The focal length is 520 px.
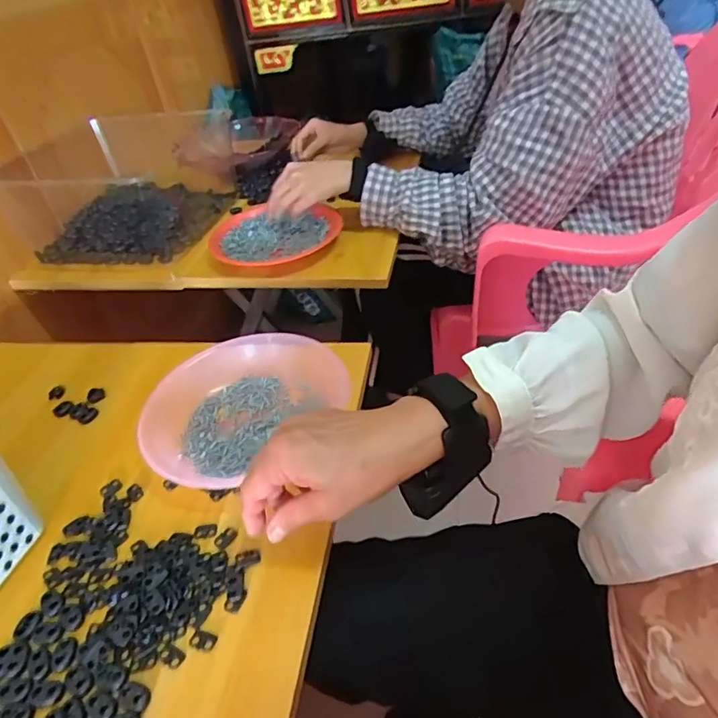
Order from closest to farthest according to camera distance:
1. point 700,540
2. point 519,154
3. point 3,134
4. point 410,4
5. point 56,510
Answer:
1. point 700,540
2. point 56,510
3. point 519,154
4. point 3,134
5. point 410,4

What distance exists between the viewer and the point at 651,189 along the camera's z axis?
75.4 centimetres

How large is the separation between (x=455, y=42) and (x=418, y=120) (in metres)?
0.441

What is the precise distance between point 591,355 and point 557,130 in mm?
441

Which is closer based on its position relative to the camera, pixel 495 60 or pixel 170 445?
pixel 170 445

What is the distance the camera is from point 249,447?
466 mm

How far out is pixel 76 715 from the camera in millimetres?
323

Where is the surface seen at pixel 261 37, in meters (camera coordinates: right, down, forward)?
(-0.257, -0.846, 1.364)

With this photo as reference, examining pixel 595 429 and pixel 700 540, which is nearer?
pixel 700 540

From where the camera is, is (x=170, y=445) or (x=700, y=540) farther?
(x=170, y=445)

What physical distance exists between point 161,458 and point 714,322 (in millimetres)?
415

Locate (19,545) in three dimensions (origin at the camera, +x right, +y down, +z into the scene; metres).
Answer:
(-0.266, 0.146, 0.407)

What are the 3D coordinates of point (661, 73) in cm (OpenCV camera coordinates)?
(39.4, -37.2, 67.6)

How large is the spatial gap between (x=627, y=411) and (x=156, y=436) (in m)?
0.389

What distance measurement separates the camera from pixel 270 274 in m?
0.698

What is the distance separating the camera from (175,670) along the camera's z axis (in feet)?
1.116

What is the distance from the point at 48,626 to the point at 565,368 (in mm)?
402

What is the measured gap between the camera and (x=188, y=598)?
373mm

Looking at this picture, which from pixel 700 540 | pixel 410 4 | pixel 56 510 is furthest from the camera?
pixel 410 4

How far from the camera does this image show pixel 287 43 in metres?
1.387

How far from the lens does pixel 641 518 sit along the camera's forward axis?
25.5 cm

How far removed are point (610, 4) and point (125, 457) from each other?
29.28 inches

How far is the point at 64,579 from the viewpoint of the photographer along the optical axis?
15.71 inches
